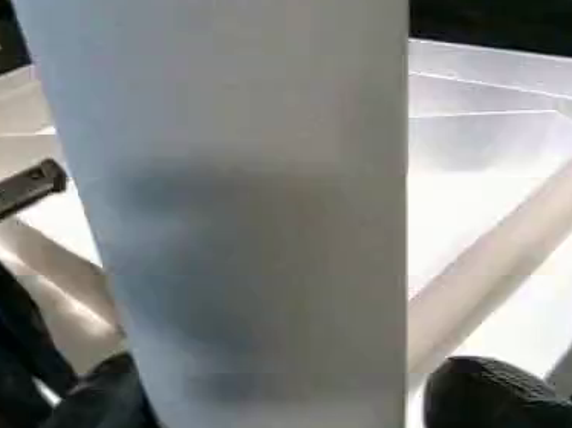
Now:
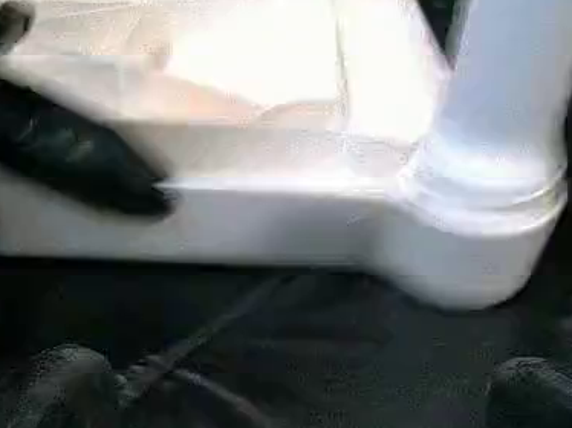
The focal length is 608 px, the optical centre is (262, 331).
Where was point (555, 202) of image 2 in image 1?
out of view
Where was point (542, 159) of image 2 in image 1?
out of view
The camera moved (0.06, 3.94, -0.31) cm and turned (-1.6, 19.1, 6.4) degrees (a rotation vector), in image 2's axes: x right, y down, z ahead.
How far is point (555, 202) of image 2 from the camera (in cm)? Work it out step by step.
Same point in image 1: out of view, so can't triangulate
Depth ≈ 21.6 cm
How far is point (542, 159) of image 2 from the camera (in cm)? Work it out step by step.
Same point in image 1: out of view, so can't triangulate
Depth ≈ 20.9 cm
